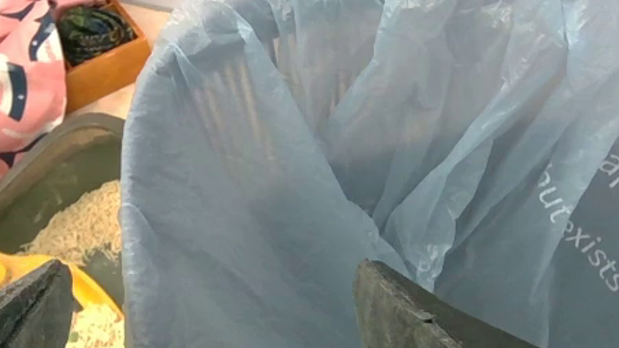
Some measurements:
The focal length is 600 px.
The left/right gap between the gripper fingers and the bin at pixel (473, 63) measures 0.098 m right.
In the pointing direction, the distance still to close between the jaws and the bin at pixel (473, 63) is 0.105 m.
